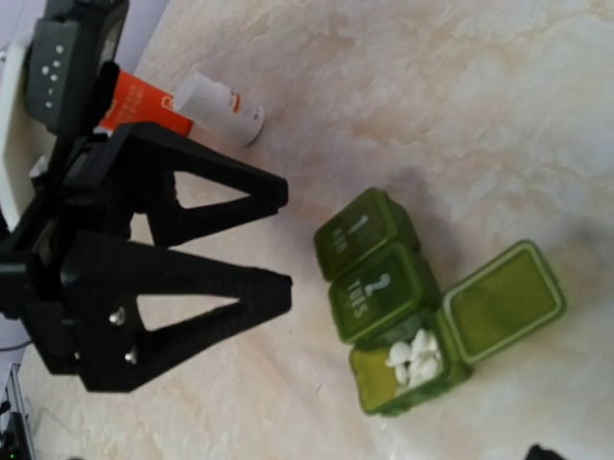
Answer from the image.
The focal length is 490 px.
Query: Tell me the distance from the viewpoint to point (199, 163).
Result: The camera is 226 millimetres from point (199, 163).
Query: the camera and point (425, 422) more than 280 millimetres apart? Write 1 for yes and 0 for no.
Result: 0
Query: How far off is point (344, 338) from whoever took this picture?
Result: It's about 190 millimetres away.
